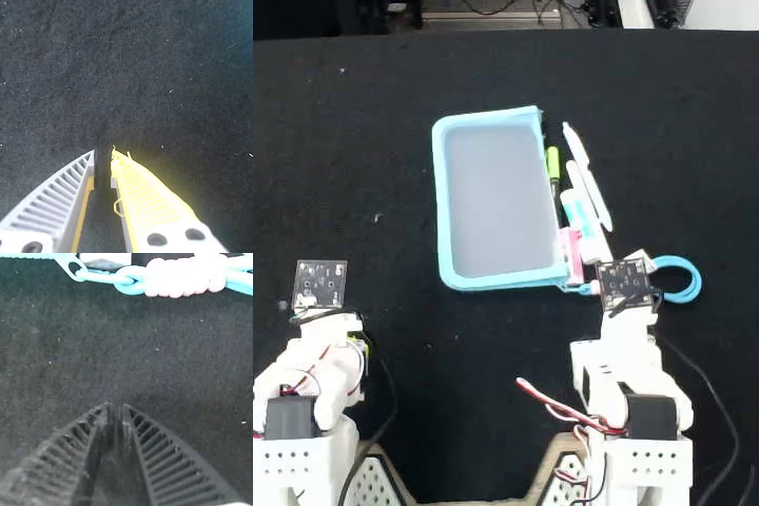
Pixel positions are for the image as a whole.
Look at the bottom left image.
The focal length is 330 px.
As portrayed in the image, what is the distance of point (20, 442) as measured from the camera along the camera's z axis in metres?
0.14

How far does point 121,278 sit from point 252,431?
8.5 cm

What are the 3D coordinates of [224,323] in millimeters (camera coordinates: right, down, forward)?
(43, -24, 140)

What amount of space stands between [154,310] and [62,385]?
0.168ft

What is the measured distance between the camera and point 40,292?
0.467ft

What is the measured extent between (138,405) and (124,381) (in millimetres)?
12

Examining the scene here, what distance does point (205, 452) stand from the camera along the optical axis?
0.14 m

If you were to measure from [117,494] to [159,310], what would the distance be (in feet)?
0.26

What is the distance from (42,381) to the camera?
0.464ft

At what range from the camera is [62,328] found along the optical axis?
14.2 cm

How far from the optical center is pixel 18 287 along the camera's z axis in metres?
0.14

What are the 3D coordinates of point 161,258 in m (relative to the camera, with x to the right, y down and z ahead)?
(0.015, -0.053, 0.141)

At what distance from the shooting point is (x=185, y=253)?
14.1cm

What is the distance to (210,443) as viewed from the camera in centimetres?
13.8
